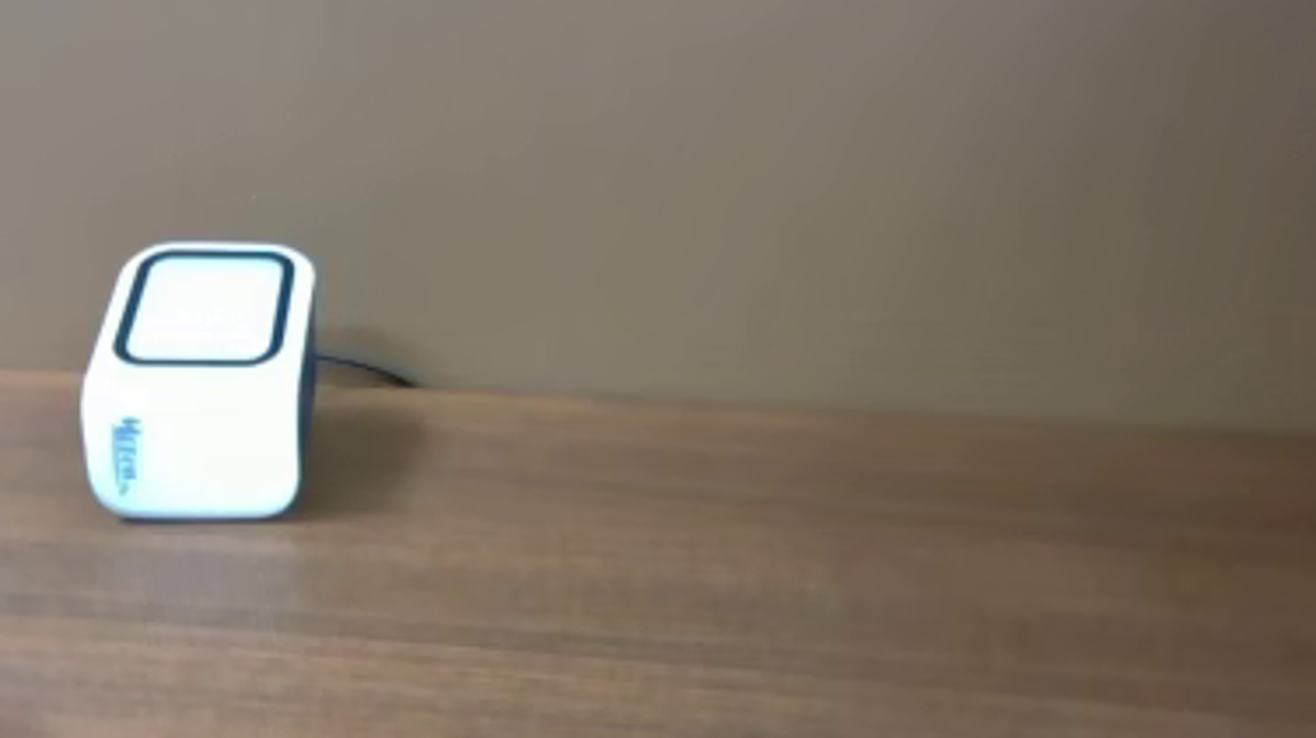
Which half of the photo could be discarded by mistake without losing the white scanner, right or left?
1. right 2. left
1. right
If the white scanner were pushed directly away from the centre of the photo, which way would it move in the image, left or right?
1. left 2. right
1. left
